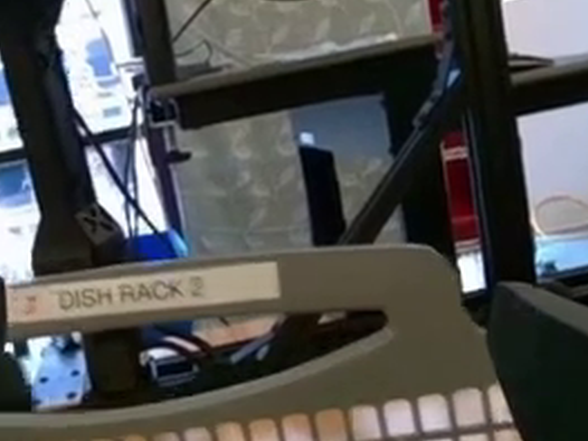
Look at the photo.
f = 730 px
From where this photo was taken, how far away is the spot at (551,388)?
Roughly 97 millimeters from the viewpoint.
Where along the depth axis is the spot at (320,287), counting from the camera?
That's 230 millimeters.
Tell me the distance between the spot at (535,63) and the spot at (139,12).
Around 594 millimeters.
